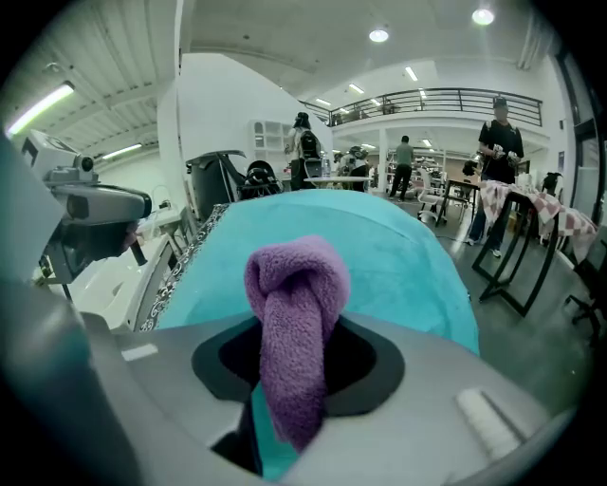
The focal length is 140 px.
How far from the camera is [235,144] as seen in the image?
237.3cm

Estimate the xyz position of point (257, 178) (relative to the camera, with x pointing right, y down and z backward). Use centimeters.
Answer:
(-36.2, -49.0, -111.1)

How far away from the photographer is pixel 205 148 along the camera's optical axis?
2.044 metres

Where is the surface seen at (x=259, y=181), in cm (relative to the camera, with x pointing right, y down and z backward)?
(-34.9, -47.0, -112.7)

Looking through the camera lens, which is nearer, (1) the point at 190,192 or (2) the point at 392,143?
(1) the point at 190,192

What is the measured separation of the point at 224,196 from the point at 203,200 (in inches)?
9.83

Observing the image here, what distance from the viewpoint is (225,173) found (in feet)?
4.780

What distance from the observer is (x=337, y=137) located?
210.60 inches

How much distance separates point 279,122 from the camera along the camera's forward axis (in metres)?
2.675

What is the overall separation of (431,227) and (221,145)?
3.800 meters

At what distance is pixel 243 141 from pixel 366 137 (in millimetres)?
5122

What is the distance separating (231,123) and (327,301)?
3.355 m

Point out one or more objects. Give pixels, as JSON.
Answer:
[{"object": "umbrella", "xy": [398, 256]}, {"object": "cloth", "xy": [295, 322]}]

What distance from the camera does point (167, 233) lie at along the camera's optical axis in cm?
117.2

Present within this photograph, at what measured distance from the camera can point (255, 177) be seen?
3.568 feet

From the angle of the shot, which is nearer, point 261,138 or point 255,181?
point 255,181

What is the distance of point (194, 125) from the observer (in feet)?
5.802
